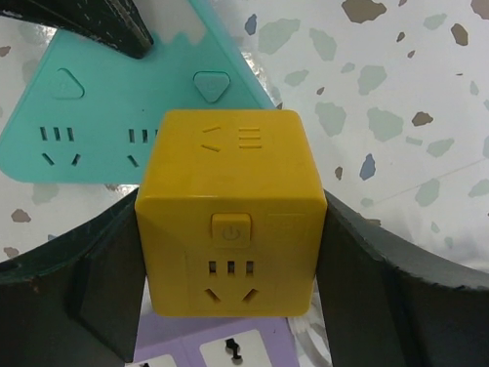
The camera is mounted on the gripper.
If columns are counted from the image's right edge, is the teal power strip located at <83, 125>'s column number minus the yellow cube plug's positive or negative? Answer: positive
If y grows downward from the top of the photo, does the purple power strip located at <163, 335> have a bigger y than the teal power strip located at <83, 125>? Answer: yes
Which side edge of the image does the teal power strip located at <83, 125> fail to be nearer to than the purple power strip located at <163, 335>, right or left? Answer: right
